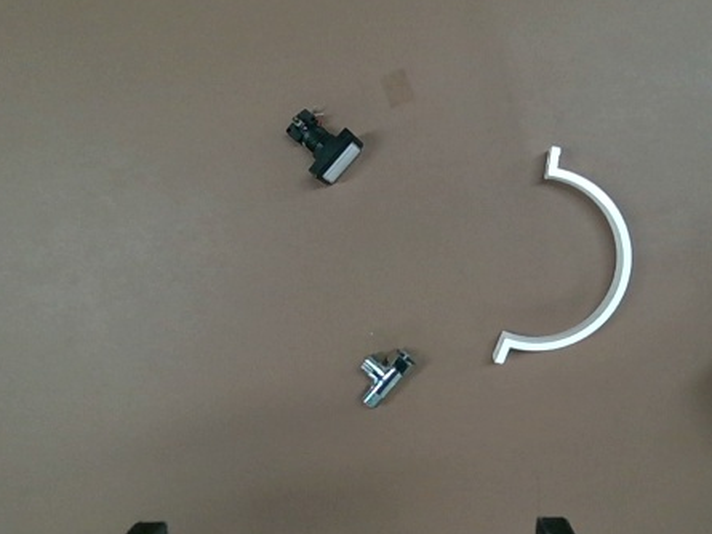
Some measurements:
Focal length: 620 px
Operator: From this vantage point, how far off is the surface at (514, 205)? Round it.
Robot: 55cm
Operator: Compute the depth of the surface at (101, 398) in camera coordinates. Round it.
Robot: 62cm
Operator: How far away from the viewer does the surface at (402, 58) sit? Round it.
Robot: 56cm
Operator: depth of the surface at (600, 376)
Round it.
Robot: 54cm
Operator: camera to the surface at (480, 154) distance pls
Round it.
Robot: 55cm
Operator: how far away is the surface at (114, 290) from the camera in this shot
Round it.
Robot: 61cm
